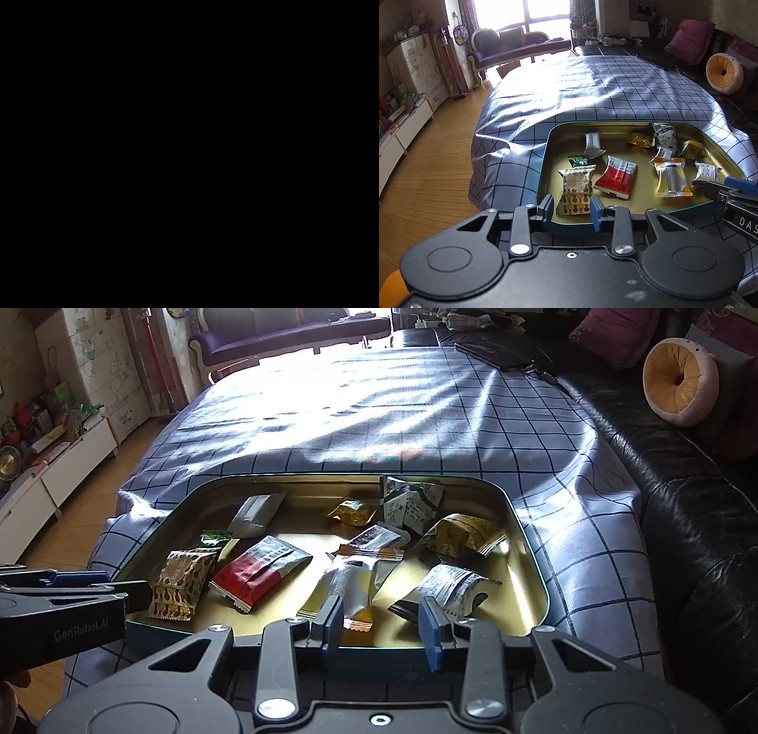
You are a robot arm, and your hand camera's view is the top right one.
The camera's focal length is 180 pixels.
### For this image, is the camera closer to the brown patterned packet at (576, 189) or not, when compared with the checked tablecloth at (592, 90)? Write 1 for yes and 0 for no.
1

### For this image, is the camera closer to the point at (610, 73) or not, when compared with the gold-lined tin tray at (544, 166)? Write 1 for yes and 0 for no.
0

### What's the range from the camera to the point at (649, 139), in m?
0.31

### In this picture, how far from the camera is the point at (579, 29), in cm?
216

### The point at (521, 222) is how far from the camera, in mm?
80

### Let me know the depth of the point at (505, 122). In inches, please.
15

